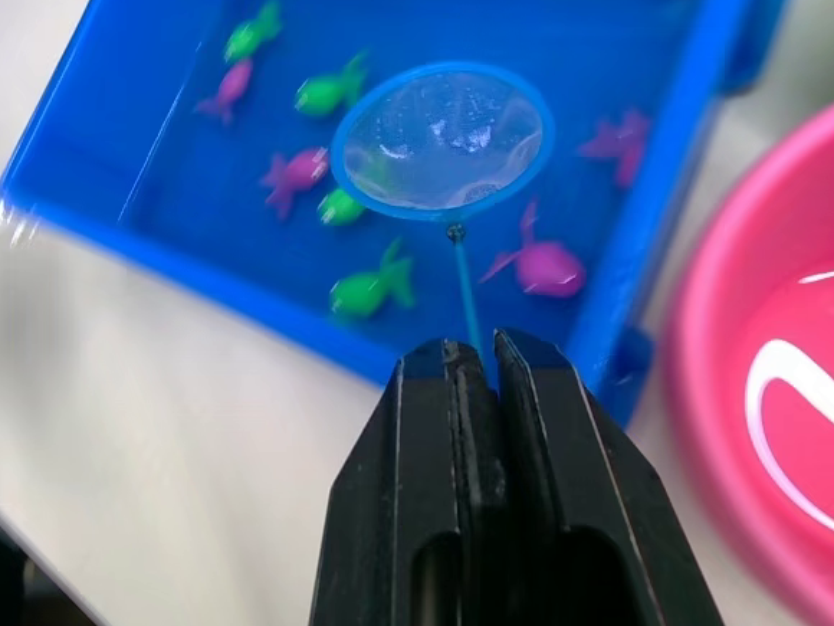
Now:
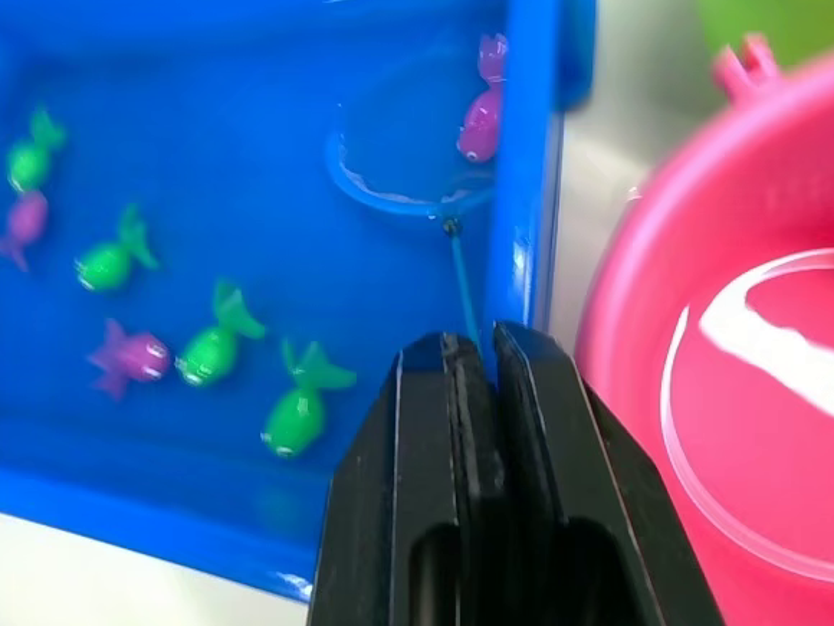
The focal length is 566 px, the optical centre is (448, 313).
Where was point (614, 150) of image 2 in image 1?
[752, 131]
